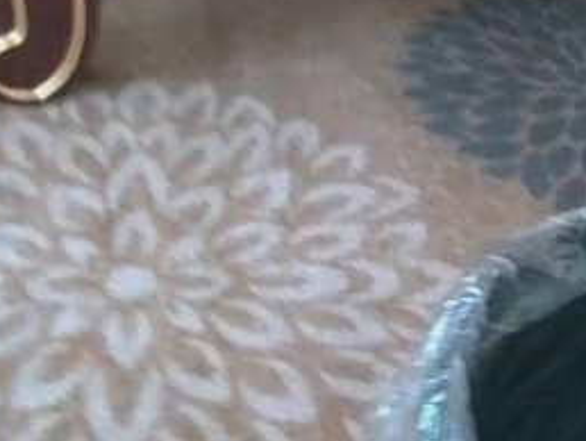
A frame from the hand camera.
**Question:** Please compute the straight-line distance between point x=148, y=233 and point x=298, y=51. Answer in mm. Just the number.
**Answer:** 268

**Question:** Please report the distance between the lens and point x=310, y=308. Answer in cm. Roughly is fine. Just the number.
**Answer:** 61

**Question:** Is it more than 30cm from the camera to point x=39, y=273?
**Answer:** yes

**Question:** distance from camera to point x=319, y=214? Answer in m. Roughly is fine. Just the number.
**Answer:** 0.68

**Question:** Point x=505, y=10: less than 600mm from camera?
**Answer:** no

